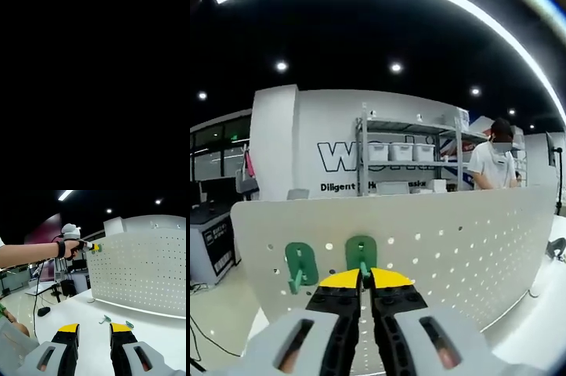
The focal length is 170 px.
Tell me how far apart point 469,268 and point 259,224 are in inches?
9.18

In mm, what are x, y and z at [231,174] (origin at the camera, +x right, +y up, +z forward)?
(-2830, 293, 2268)

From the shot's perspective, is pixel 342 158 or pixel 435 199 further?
pixel 342 158

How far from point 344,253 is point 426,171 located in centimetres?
291.9

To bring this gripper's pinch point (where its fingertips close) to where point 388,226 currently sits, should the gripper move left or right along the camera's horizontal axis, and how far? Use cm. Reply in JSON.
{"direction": "right", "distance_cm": 2.3}

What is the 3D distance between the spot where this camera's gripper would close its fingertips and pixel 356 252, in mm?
4

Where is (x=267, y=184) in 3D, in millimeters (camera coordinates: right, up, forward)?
(-1546, 58, 1948)

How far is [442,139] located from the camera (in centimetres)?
287.5

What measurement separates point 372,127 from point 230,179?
8.804 ft

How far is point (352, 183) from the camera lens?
254.9 cm

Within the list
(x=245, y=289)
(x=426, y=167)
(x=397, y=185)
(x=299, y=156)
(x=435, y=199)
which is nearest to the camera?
(x=435, y=199)

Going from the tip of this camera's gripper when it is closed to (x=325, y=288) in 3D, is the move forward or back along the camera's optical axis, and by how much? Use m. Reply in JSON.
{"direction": "back", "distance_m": 0.044}

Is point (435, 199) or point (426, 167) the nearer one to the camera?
point (435, 199)

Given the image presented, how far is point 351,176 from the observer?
253.2 centimetres

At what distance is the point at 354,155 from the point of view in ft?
8.25

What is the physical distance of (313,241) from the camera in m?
0.12

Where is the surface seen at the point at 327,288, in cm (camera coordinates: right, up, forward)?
(-2.8, -5.8, 7.9)

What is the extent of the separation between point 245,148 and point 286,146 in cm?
64.0

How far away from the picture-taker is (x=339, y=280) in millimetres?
90

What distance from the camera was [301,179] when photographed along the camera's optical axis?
7.614 ft

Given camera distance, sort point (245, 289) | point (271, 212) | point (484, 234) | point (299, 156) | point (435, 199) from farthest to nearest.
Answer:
point (299, 156), point (245, 289), point (484, 234), point (435, 199), point (271, 212)

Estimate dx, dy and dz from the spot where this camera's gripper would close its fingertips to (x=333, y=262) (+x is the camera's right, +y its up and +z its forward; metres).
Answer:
(-0.021, -0.008, 0.002)

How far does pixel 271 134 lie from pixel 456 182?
3169 mm

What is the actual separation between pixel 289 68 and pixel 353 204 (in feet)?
9.18

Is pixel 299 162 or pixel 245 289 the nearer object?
pixel 245 289

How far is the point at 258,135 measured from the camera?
184.7 cm

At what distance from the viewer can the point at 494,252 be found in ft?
0.60
